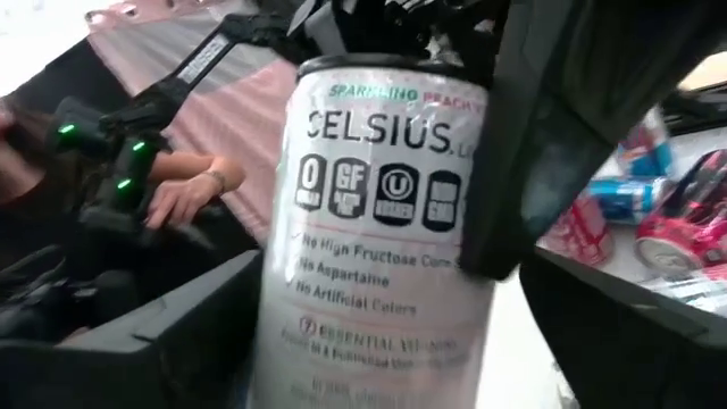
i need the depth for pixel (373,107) That's 7.0 cm.
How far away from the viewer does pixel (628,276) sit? It's 36.7 cm away.
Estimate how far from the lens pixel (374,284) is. Looks like 7.0 cm.
